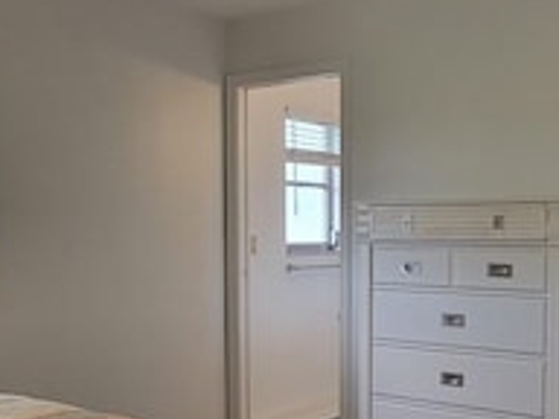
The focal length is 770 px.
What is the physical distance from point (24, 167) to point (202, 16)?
129cm

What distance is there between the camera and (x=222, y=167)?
411cm

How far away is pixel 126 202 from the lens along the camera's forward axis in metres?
3.60

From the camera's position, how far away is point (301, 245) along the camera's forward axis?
469cm

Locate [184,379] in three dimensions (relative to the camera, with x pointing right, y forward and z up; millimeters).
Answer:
(-463, 3862, -862)

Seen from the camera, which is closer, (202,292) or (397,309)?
(397,309)

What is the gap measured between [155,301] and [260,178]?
3.24 ft

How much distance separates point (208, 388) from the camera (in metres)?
4.00

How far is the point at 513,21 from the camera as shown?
3.15 metres

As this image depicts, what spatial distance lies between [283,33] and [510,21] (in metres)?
1.19

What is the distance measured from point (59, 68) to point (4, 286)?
3.08 ft

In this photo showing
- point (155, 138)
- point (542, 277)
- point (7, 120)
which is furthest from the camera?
point (155, 138)

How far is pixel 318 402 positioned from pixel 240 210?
1393mm

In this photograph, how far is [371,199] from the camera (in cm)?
358

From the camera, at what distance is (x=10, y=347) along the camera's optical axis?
3.13 m

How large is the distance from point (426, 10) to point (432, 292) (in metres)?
1.29

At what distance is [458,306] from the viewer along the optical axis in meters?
2.87

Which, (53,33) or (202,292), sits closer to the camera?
(53,33)

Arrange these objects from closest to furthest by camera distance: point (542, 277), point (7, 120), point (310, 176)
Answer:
point (542, 277) → point (7, 120) → point (310, 176)

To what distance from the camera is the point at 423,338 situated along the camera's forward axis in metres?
2.96

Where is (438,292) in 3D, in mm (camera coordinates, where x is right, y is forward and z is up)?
(622, 2918, -324)

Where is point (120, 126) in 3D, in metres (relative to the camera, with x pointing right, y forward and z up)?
(-0.70, 3.58, 0.37)

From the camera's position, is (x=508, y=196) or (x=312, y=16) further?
(x=312, y=16)
